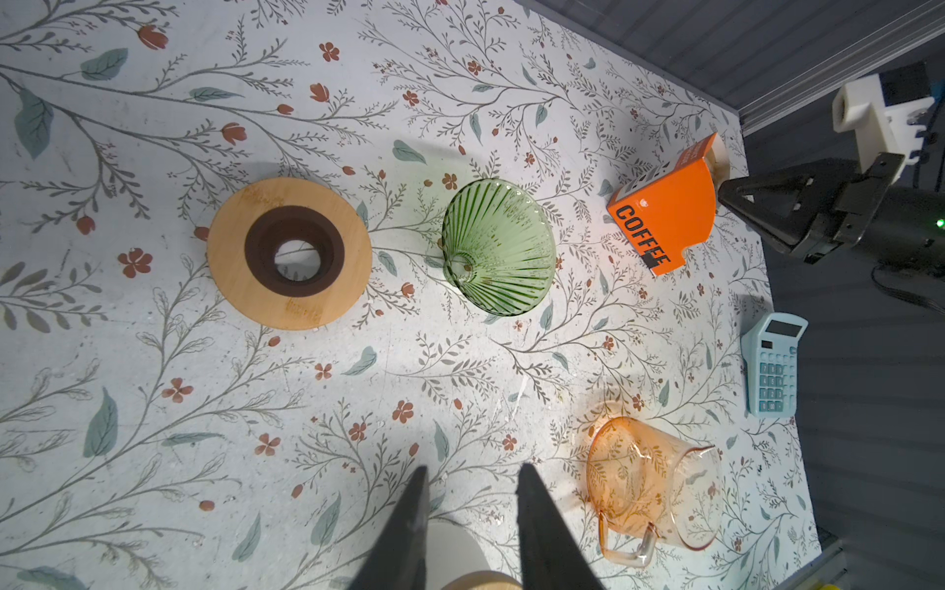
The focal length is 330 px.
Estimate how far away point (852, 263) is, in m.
0.547
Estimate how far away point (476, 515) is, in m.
0.281
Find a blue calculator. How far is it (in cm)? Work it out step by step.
Location: (769, 342)
Opposite edges: (762, 417), (777, 312)
Size in the image = √((777 − 762)² + (417 − 312)²) = 106 px
Physical size ≈ 14.6 cm
Distance = focal length × physical size / size in the image = 330 × 14.6 / 106 = 45.5 cm
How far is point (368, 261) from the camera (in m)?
0.248
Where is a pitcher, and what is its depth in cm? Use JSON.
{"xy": [654, 478], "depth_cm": 30.3}
